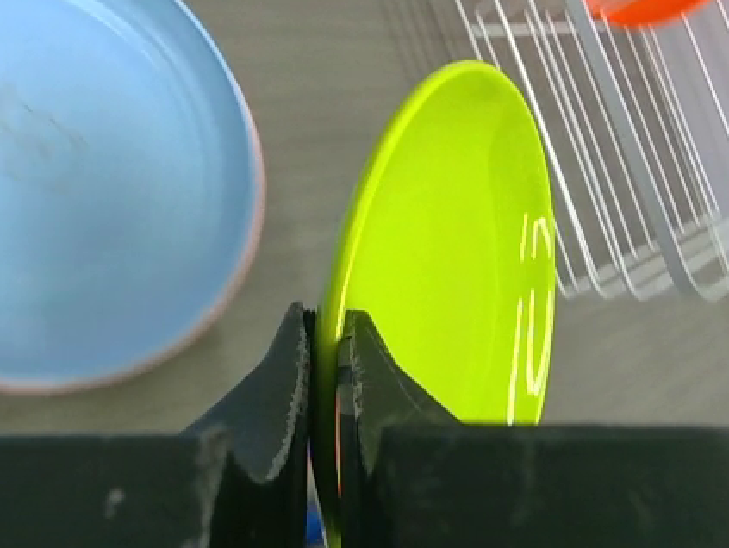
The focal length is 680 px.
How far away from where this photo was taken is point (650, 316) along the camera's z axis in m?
0.563

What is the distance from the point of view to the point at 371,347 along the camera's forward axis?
0.120 metres

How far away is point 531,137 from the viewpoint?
0.205 m

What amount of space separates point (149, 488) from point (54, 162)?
284mm

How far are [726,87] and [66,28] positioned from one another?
0.666 meters

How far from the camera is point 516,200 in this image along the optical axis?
0.723 ft

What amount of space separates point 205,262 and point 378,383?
22.1 cm

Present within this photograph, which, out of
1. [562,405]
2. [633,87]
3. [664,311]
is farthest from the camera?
[633,87]

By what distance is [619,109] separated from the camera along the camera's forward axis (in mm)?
406

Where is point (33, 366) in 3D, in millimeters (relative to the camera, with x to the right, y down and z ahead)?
(-123, 34, 250)

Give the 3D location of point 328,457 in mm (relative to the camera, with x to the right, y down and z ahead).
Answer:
(-6, 31, 115)

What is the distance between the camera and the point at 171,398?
30.7 centimetres

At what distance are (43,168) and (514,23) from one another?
0.396 meters

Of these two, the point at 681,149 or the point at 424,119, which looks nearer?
the point at 424,119

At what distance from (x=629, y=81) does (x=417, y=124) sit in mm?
530

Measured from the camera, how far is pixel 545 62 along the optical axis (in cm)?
53.4

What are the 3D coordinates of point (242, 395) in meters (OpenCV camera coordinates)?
(-0.017, 0.017, 0.097)

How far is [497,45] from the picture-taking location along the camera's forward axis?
20.31 inches

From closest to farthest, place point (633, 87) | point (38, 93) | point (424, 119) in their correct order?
point (424, 119) → point (38, 93) → point (633, 87)

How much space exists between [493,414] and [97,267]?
0.572 ft

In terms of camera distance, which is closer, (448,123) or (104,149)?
(448,123)

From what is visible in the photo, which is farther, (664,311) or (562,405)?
(664,311)

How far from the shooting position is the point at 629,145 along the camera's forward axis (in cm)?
41.3
